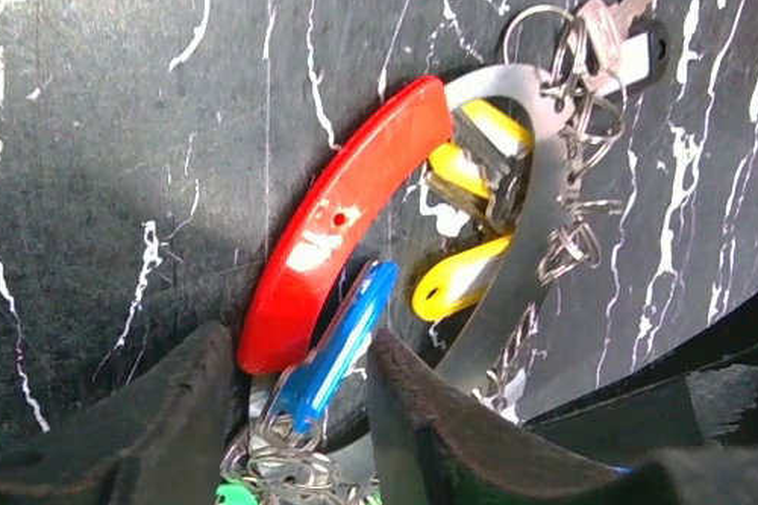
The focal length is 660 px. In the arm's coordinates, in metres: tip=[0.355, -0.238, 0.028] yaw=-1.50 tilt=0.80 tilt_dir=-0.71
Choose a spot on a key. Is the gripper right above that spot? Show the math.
Key: at (608, 17)
Going straight down, the gripper lands at: (285, 330)
Gap right in the image ≈ 0.120 m
Gap up in the image ≈ 0.069 m
Image right, in the arm's axes = (cos(yaw), sin(yaw)) = (cos(-1.50), sin(-1.50)) = (0.071, -0.997)
Image up, in the arm's axes = (-sin(yaw), cos(yaw)) = (0.997, 0.071)
Move = gap right × image right + gap up × image up = 0.120 × (0.071, -0.997) + 0.069 × (0.997, 0.071) = (0.077, -0.115) m
Target = tip + move = (0.355, -0.238) + (0.077, -0.115) = (0.432, -0.353) m
Length of the move = √(0.077² + (-0.115)²) = 0.138 m
Lined up (within 0.02 m)? 0.138 ≥ 0.02, so no
